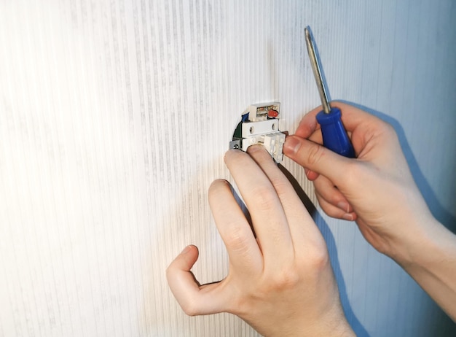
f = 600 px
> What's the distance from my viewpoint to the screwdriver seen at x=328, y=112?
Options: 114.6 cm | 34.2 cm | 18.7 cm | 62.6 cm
62.6 cm
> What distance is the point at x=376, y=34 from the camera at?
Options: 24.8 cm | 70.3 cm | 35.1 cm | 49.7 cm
70.3 cm
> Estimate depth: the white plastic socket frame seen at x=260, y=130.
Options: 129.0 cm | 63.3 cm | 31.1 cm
63.3 cm
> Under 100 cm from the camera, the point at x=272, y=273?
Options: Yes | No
Yes
